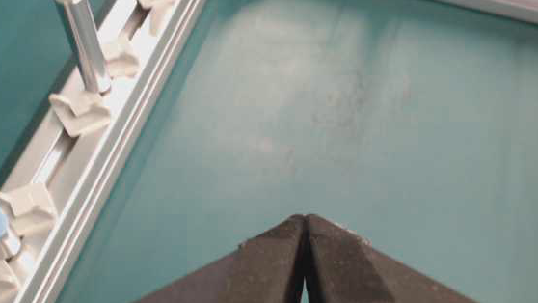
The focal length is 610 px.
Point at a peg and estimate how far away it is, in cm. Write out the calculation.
Location: (84, 41)
Endpoints: (68, 43), (98, 32)
Apparent size = √((98 - 68)² + (43 - 32)²) = 32 px
True size ≈ 1.2 cm
Distance from the camera = focal length × true size / apparent size = 610 × 1.2 / 32 = 22.9 cm
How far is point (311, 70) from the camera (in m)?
0.319
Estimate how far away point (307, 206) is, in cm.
27.9
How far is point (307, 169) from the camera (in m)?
0.289
